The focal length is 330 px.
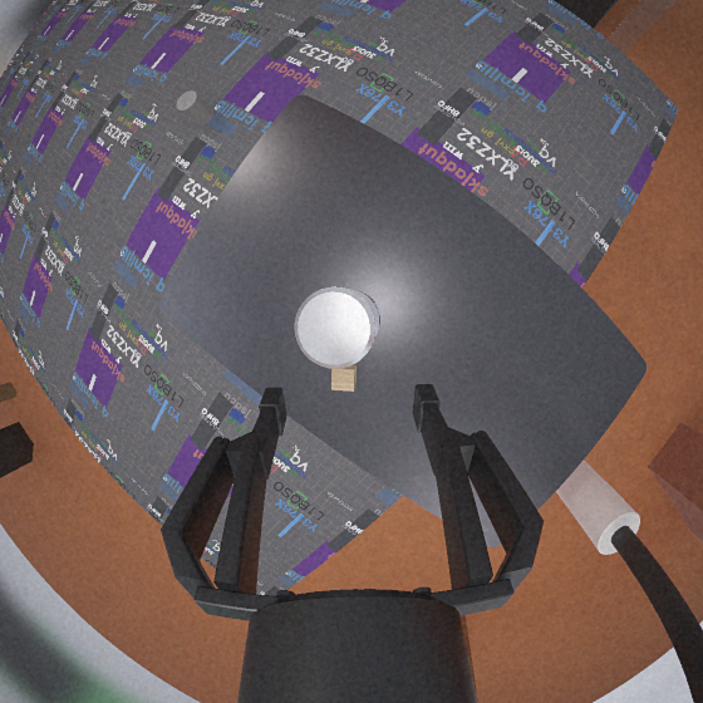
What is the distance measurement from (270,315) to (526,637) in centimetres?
225.9

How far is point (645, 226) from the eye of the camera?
0.898 metres

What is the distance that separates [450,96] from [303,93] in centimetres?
18.8

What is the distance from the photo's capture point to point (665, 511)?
105.8 centimetres

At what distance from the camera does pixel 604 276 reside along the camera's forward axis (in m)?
0.964

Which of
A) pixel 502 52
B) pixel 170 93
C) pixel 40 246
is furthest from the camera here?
pixel 40 246

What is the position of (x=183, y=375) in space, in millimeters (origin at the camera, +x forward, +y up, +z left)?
(425, -34, 233)

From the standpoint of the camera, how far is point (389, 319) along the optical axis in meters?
0.377

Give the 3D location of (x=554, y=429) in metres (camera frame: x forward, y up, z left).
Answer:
(0.373, -0.102, -0.264)

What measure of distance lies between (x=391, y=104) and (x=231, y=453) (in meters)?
0.415

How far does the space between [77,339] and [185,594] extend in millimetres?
1924

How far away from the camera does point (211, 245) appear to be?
0.389 metres

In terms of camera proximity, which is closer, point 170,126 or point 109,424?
point 170,126

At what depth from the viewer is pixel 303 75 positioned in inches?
13.29

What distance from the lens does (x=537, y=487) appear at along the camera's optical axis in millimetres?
388

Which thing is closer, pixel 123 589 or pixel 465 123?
pixel 465 123

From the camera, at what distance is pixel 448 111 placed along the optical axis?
32.6cm
